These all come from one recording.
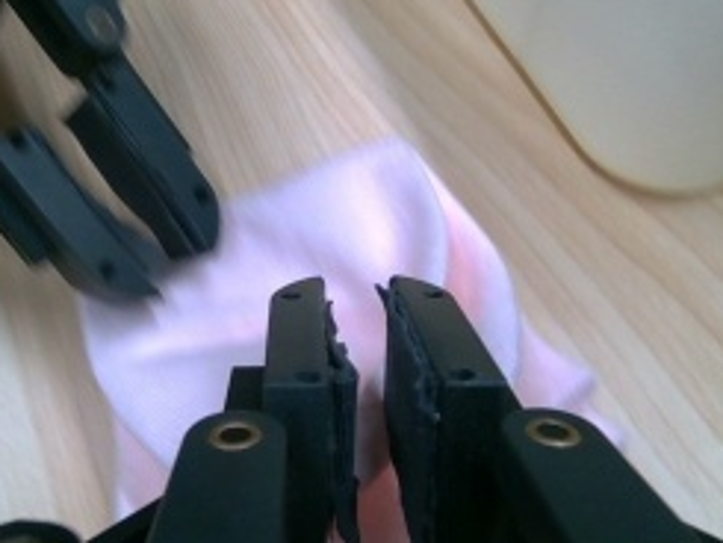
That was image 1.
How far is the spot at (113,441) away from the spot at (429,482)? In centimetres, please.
about 7.6 cm
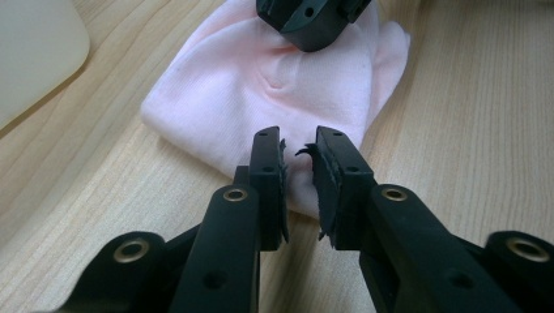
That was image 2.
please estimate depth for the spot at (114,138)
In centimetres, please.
about 12.1 cm
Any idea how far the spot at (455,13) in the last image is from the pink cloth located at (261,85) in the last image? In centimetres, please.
about 14.7 cm
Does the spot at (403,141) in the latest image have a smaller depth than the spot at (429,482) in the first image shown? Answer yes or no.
no
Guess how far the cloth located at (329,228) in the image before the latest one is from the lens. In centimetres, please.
about 13.4 cm
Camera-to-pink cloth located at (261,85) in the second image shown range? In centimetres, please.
about 11.0 cm
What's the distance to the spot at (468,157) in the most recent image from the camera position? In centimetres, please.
about 12.5 cm
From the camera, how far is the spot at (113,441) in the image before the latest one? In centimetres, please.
about 12.3 cm
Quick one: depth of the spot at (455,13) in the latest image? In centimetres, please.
about 17.5 cm
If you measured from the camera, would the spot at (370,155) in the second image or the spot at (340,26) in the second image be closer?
the spot at (340,26) in the second image
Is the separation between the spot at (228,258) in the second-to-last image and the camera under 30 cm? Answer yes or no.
yes
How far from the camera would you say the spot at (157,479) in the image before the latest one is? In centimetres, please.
about 10.4 cm
